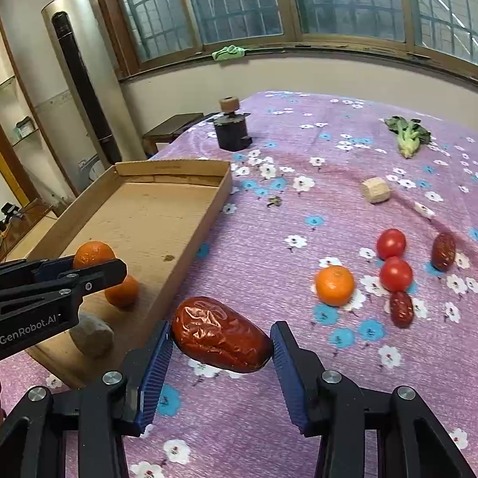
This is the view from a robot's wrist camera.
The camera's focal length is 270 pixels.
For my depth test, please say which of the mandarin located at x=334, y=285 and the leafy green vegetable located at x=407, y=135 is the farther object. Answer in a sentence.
Ranking the mandarin located at x=334, y=285 and the leafy green vegetable located at x=407, y=135 by depth, the farther comes out as the leafy green vegetable.
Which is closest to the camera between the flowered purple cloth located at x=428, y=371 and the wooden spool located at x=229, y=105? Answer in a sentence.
Between the flowered purple cloth located at x=428, y=371 and the wooden spool located at x=229, y=105, the one closer to the camera is the flowered purple cloth.
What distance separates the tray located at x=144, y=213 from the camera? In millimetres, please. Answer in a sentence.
In this image, the depth of the tray located at x=144, y=213 is roughly 339 millimetres.
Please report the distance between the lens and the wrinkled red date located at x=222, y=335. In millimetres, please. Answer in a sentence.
The wrinkled red date located at x=222, y=335 is at a depth of 108 millimetres.
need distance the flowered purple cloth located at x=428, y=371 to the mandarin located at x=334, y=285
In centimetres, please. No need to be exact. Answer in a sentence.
Measured in 3D, the distance from the flowered purple cloth located at x=428, y=371 to the mandarin located at x=334, y=285 is 11 centimetres.
